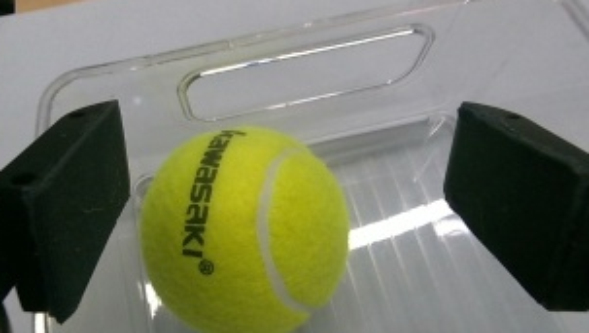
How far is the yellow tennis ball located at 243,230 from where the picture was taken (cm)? Approx. 11.1 centimetres
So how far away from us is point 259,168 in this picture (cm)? Approx. 11.7 centimetres
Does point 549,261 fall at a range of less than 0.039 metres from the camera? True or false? False
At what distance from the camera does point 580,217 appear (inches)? Approx. 3.0 inches
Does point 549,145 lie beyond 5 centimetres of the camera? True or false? True
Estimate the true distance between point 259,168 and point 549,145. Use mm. Approx. 67 millimetres
